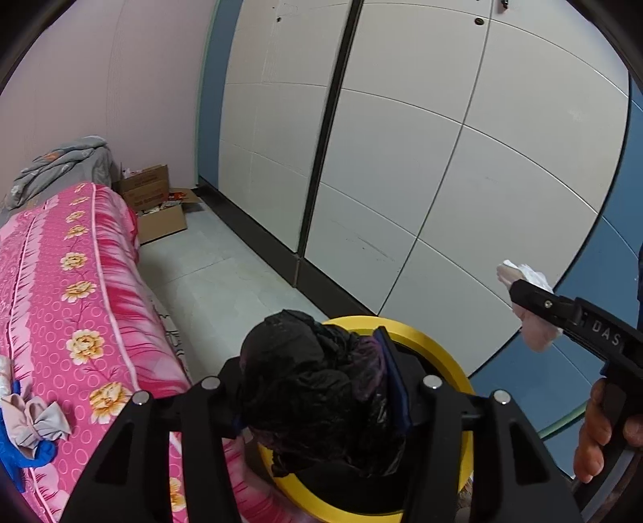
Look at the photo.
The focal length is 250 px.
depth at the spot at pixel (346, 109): 587 millimetres
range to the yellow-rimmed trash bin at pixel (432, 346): 315 millimetres
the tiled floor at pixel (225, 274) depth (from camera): 1098 millimetres
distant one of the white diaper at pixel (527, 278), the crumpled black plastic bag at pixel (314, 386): the white diaper
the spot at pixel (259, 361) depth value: 82 millimetres
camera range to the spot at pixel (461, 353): 610 millimetres
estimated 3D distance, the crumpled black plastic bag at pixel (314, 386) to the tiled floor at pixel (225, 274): 1116 millimetres
